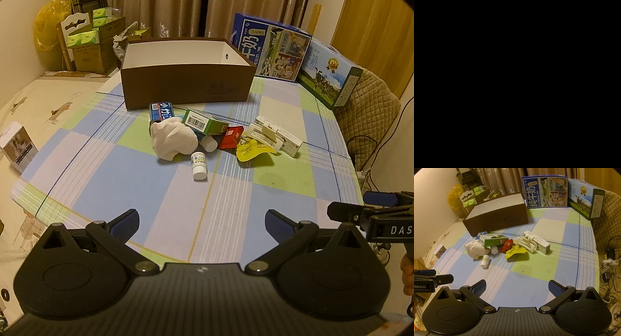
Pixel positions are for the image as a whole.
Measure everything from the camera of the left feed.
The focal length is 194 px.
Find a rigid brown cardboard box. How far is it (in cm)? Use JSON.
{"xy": [186, 85], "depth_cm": 44.4}
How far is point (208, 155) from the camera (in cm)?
39.2
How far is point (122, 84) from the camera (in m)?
0.394
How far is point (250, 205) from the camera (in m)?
0.328
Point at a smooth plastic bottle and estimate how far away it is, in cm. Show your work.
Location: (198, 165)
Endpoints: (198, 151), (200, 180)
Span in pixels = √((200 - 198)² + (180 - 151)²) = 29 px
True span ≈ 5.3 cm
Distance from the camera = focal length × true span / span in pixels = 194 × 5.3 / 29 = 35.5 cm
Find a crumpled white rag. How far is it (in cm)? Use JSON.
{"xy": [172, 140], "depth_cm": 33.3}
